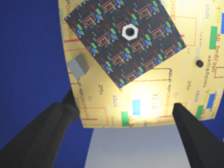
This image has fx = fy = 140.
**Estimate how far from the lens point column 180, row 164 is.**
46.4 centimetres

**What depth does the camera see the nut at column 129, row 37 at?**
28.6 centimetres

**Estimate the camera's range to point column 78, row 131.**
169.3 centimetres

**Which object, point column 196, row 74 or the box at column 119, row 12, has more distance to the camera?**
Point column 196, row 74

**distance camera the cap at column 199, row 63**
36.7 centimetres

